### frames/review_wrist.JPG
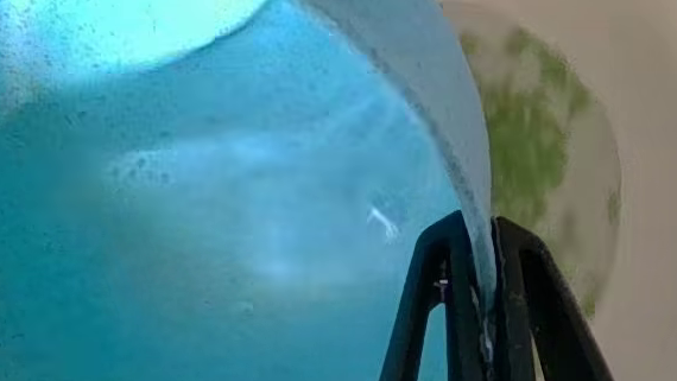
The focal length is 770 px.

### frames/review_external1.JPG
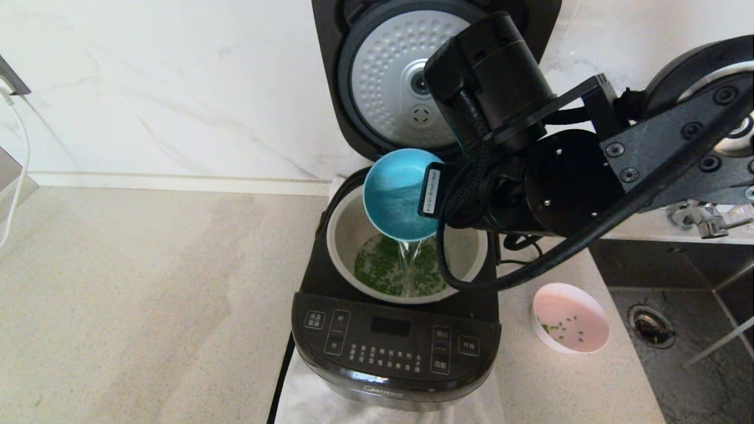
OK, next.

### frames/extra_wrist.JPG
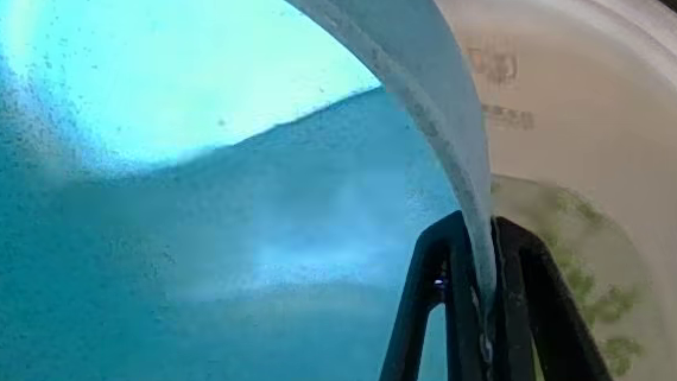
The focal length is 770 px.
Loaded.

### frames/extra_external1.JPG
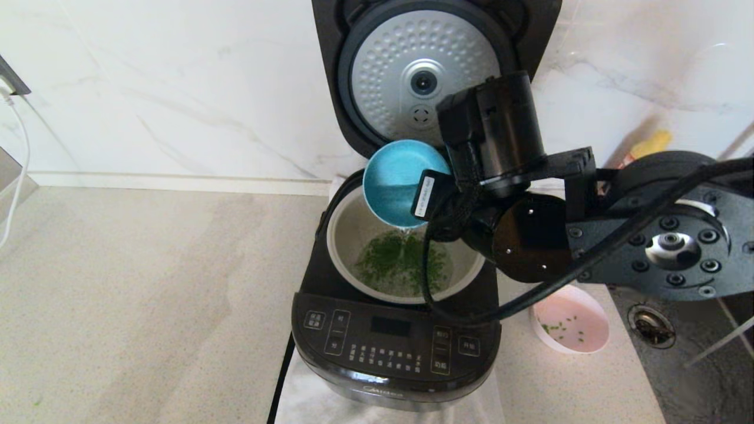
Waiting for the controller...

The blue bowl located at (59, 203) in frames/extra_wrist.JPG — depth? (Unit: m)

The camera is 0.154 m from the blue bowl located at (59, 203) in frames/extra_wrist.JPG.

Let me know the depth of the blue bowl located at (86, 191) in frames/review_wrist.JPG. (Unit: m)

0.158 m or so.

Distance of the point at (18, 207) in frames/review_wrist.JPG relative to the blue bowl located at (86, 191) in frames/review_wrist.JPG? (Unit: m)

Close to 0.013 m.

